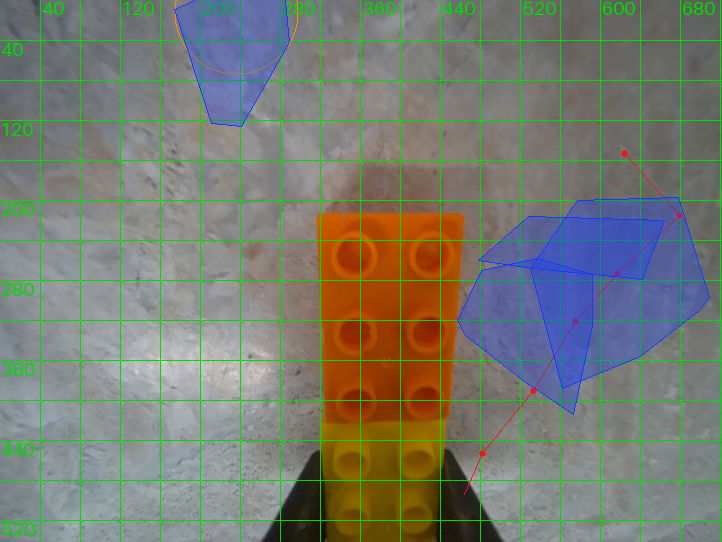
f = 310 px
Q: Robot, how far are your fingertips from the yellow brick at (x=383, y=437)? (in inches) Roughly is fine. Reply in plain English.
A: Approximately 1 in.
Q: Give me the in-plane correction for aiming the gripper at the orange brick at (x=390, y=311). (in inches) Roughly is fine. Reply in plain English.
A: Shift it 0 in to the right and 2 in up.
